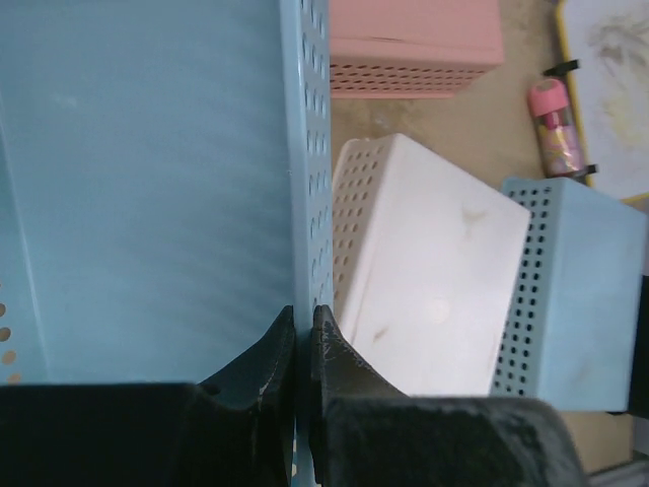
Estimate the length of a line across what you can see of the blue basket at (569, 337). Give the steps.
Physical size: about 26.1 cm
Edge pixels: (563, 409), (576, 183)
Size in the image = sqrt((576 - 563)^2 + (409 - 183)^2) = 226 px
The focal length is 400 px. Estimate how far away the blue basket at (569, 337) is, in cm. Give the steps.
Distance from the camera = focal length * physical size / size in the image = 400 * 26.1 / 226 = 46.2 cm
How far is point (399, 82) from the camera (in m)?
0.40
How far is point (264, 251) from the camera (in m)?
0.18
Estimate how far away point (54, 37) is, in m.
0.18
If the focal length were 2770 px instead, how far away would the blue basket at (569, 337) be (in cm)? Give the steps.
Distance from the camera = focal length * physical size / size in the image = 2770 * 26.1 / 226 = 319.9 cm
